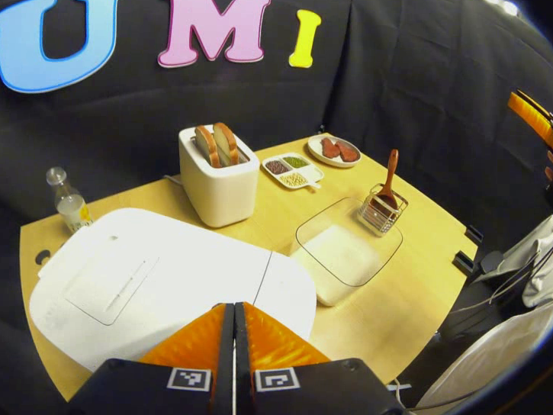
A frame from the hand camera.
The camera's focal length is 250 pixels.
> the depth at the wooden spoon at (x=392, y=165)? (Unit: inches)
Measured from the camera, the wooden spoon at (x=392, y=165) is 21.8 in away.
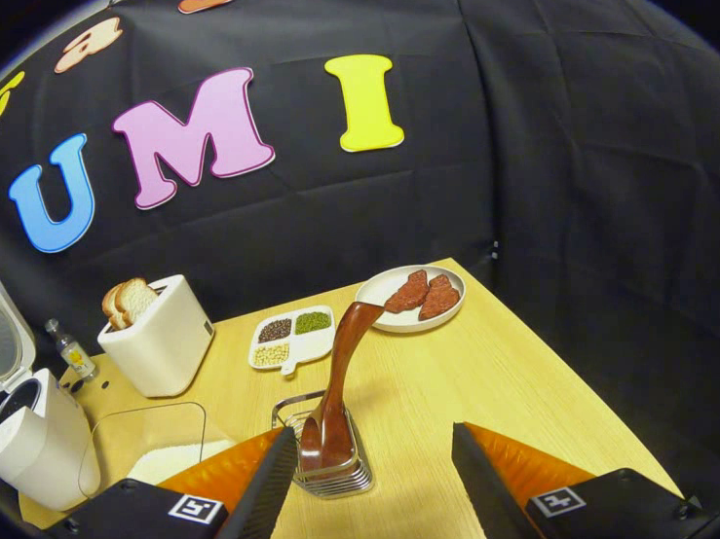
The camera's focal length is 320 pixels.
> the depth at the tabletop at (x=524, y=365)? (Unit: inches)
Measured from the camera, the tabletop at (x=524, y=365) is 13.6 in away.
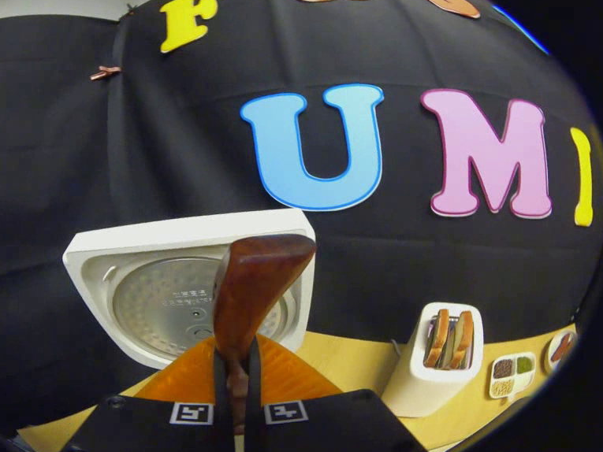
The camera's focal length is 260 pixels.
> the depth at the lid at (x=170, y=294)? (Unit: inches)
Measured from the camera, the lid at (x=170, y=294) is 8.4 in away.
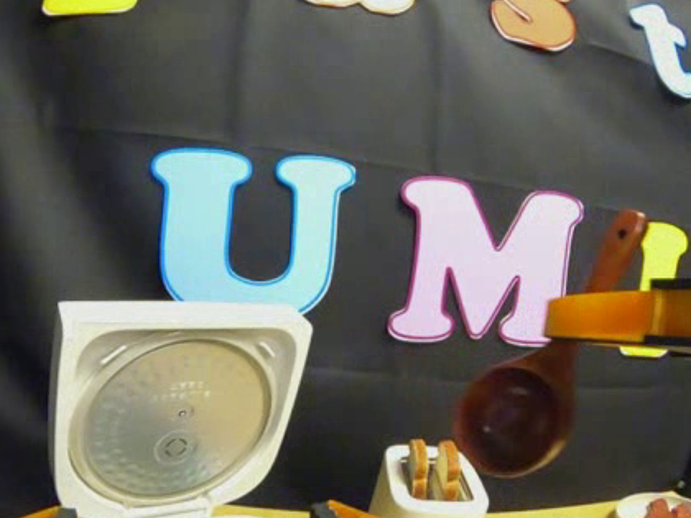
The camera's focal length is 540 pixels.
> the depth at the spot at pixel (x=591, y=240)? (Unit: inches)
Measured from the camera, the spot at pixel (x=591, y=240) is 35.8 in away.
